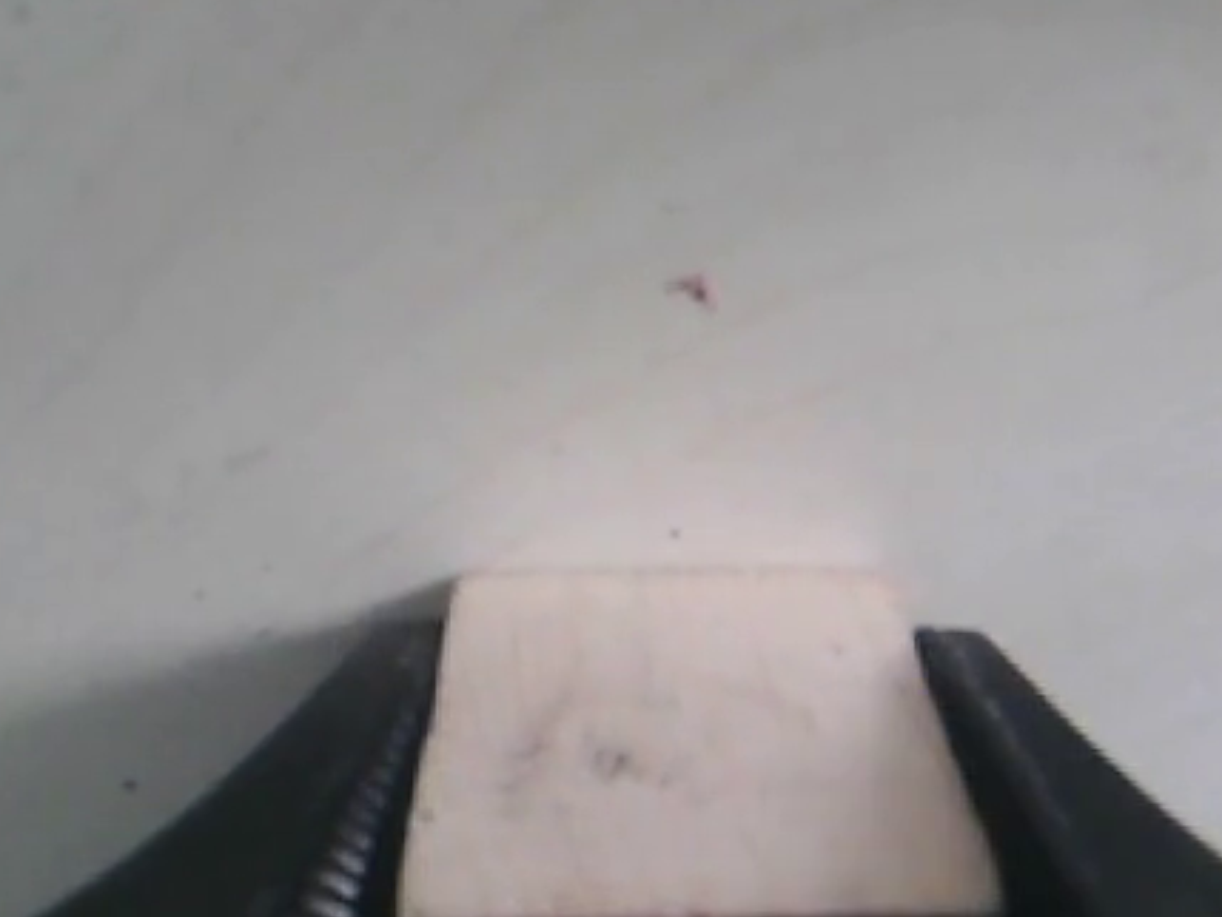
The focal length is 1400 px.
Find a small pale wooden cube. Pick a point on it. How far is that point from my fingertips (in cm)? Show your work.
Where the fingertips would meet: at (697, 732), depth ≈ 12.0 cm
Small pale wooden cube: at (699, 878), depth ≈ 8.5 cm
Forward = object depth - fingertip depth = 8.5 - 12.0 = -3.5 cm
Right of the fingertips ≈ 0.0 cm
Down from the fingertips ≈ -0.1 cm
Straight-line distance = √(forward² + right² + down²) = √((-3.5)² + 0.0² + (-0.1)²) = 3.5 cm
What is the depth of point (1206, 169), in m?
0.11
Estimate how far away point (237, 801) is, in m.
0.09
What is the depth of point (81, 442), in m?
0.11
